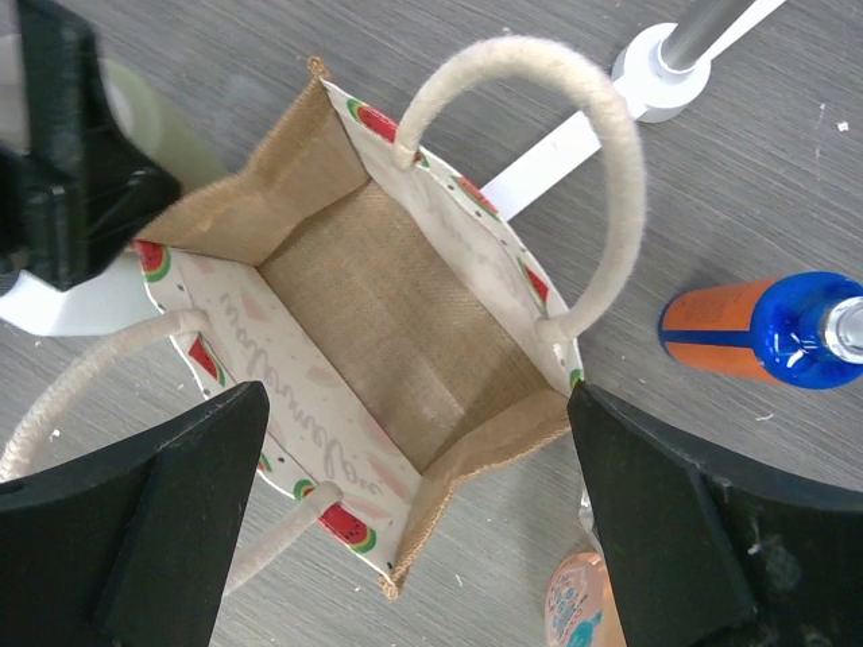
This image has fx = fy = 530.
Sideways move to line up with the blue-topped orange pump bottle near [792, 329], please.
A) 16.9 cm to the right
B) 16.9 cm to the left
A
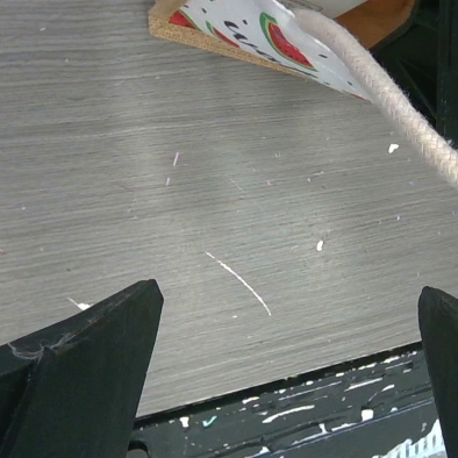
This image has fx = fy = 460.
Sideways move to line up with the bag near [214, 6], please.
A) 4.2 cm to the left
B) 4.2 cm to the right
A
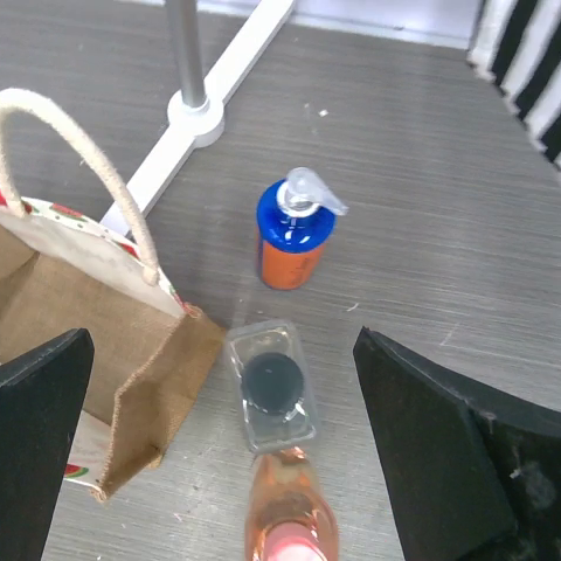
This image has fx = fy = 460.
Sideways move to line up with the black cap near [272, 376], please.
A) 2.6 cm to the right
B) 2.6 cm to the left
A
